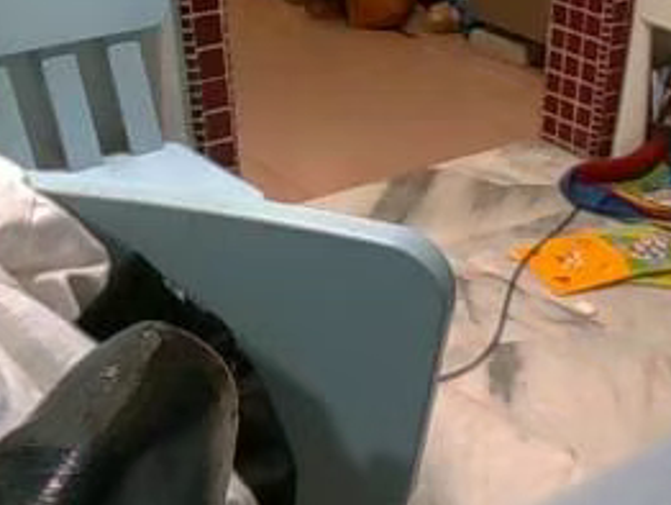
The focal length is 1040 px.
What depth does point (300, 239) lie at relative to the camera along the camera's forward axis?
1.759 feet

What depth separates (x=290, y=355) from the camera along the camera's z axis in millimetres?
555

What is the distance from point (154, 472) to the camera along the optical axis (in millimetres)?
81

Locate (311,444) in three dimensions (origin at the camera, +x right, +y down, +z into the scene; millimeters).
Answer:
(-13, 105, 568)

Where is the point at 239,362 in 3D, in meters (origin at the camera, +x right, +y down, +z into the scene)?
(-0.042, 0.050, 0.478)

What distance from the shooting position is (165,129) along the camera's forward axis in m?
1.592

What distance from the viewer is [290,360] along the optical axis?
55.7 centimetres

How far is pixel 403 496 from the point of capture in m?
0.563

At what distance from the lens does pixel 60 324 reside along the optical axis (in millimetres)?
378

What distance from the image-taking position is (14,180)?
50.0cm

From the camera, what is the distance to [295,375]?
21.98 inches
